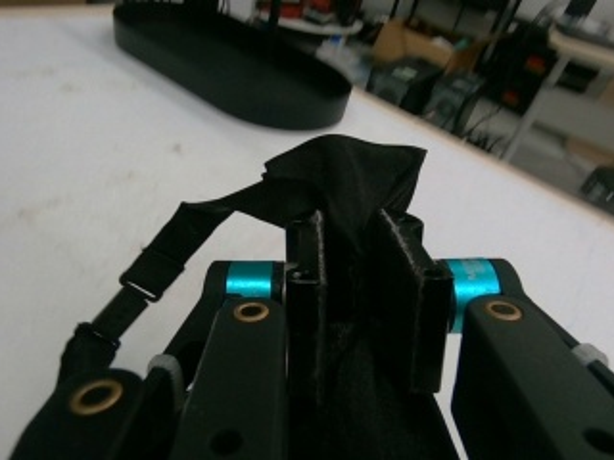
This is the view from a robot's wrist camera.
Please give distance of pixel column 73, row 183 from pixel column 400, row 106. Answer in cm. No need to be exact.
Looks like 145 centimetres.

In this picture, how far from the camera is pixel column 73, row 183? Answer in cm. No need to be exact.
Its depth is about 27 centimetres.

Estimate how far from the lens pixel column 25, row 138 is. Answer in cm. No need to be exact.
Maybe 29 centimetres.

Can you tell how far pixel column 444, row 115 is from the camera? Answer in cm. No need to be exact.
Around 168 centimetres.

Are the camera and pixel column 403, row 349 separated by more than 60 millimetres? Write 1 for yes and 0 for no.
1

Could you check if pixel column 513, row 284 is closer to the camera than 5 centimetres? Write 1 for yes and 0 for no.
0

